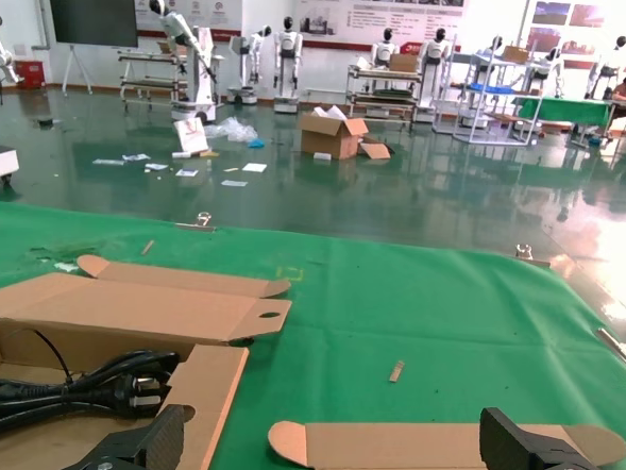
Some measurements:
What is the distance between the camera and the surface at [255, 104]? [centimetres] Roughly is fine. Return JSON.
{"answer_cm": 605}
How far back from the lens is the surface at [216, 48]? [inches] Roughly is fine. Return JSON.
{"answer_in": 226}
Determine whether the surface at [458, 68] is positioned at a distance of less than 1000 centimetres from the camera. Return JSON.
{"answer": true}
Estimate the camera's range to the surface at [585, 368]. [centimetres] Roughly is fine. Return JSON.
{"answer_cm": 47}
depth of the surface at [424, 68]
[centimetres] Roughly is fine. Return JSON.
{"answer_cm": 543}
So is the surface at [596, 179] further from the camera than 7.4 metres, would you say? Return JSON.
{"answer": false}
